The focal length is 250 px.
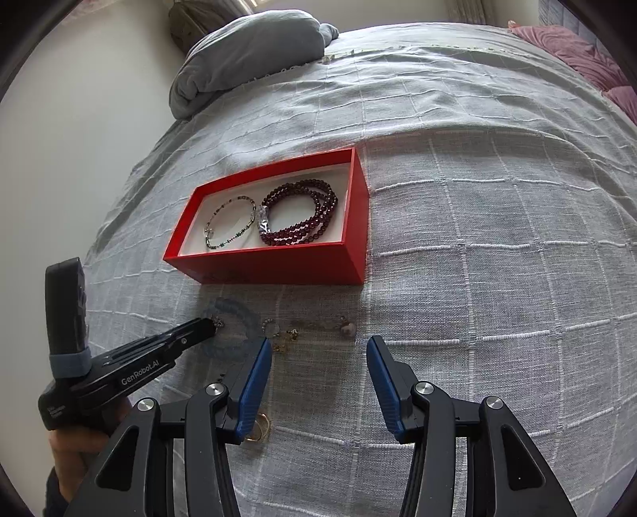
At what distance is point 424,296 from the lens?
15.8cm

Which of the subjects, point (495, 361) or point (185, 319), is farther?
point (185, 319)

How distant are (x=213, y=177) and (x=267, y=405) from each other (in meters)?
0.346

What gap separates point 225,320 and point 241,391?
0.146m

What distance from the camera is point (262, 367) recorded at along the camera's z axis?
100 millimetres

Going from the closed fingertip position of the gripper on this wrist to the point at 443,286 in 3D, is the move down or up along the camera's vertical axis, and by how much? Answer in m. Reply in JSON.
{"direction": "up", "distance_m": 0.032}

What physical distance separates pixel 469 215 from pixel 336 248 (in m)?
0.121

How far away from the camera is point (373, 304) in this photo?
170mm

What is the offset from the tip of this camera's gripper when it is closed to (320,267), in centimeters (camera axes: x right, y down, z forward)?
(-0.1, -4.5, 3.4)

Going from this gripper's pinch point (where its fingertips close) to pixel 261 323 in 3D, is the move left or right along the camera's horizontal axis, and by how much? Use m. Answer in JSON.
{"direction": "left", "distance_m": 0.050}

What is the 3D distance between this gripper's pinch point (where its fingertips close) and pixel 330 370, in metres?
0.043

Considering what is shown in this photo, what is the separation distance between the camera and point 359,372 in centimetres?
15.4

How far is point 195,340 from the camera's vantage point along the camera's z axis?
187mm

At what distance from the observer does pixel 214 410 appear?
0.228 ft

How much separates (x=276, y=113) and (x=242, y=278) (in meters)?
0.350

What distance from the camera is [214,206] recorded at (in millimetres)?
229

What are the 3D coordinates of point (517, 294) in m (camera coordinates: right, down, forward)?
(0.139, 0.010, 0.132)

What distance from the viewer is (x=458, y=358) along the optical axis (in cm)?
13.5

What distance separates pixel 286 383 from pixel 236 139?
1.370 feet

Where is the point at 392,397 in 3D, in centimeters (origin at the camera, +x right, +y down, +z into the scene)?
(2.5, 4.0, 7.4)

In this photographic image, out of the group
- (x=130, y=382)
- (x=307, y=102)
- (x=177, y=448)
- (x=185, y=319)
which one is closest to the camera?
(x=130, y=382)

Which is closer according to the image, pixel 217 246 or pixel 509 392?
pixel 509 392

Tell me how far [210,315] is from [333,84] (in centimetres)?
45.4

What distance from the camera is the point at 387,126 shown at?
0.249 m

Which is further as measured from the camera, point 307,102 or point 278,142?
point 307,102

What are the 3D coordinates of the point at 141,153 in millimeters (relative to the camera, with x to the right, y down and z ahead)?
(-1167, -829, 1133)

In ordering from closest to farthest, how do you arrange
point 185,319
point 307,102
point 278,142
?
point 185,319, point 278,142, point 307,102
